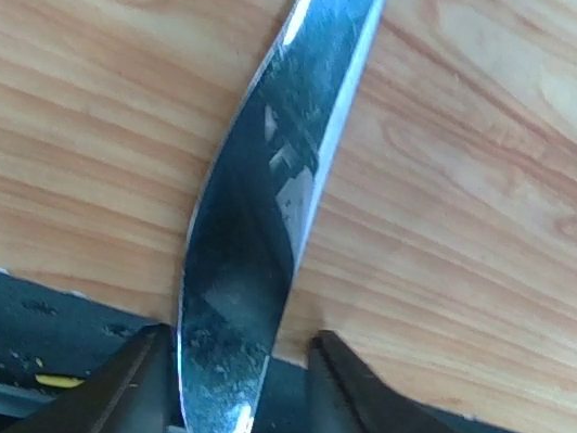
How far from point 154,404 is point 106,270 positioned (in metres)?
0.026

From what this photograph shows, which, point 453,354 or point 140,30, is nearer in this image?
point 140,30

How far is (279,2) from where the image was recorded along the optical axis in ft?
0.375

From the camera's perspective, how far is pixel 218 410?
143mm

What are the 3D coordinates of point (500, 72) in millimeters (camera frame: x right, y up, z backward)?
(38, 26, -133)

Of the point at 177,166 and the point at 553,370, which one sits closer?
the point at 177,166

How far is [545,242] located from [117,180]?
0.094 m

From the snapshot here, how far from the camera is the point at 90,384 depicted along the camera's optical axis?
10.8cm

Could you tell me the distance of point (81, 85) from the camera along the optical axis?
110 millimetres

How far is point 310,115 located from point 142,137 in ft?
0.094

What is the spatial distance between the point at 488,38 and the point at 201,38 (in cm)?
5.2

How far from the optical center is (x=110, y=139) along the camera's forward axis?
116 millimetres

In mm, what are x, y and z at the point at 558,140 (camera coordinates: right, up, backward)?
(53, 15, -144)

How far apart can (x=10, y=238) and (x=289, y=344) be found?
0.062 m

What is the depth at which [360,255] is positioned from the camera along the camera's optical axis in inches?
5.64

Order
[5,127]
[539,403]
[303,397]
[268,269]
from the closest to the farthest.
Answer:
1. [5,127]
2. [268,269]
3. [303,397]
4. [539,403]

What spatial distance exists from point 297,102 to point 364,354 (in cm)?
6.4

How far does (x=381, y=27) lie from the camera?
12.2cm

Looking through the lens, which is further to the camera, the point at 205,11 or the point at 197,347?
the point at 197,347

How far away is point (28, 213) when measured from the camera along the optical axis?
117 mm

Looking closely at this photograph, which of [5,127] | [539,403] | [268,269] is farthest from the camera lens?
[539,403]

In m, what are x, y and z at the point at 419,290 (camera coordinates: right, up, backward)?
(0.028, -0.016, -0.153)

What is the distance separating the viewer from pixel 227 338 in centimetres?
13.5
